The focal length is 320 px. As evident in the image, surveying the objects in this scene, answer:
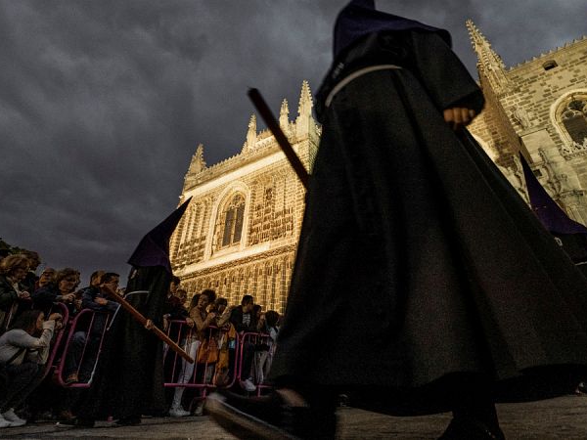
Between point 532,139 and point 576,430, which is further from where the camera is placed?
point 532,139

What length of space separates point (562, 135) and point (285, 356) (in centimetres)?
1655

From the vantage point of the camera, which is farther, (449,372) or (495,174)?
(495,174)

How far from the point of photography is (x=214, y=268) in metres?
16.0

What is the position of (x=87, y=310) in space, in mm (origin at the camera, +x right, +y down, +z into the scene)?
(-2616, 1151, 4221)

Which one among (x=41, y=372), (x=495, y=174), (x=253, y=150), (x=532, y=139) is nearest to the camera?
(x=495, y=174)

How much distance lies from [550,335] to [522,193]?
12.1m

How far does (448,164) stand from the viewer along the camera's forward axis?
1135mm

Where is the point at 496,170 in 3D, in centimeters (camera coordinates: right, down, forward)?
(90, -22, 141)

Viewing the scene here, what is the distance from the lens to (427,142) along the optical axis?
1207 mm

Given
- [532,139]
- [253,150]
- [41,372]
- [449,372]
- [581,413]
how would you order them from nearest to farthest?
[449,372] < [581,413] < [41,372] < [532,139] < [253,150]

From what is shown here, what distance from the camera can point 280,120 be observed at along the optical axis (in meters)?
18.9

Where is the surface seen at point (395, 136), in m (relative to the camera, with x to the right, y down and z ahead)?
(0.40, -0.33, 1.26)

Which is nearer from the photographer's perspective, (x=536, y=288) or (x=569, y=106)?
(x=536, y=288)

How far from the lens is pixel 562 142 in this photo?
12.6 metres

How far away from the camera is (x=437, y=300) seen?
931 mm

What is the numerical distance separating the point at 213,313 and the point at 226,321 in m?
0.29

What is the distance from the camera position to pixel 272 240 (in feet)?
47.5

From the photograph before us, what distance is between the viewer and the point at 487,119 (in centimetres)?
1624

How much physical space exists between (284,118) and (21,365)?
1737cm

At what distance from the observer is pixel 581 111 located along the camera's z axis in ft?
43.8

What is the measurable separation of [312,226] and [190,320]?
174 inches

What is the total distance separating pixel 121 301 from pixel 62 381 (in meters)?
1.07
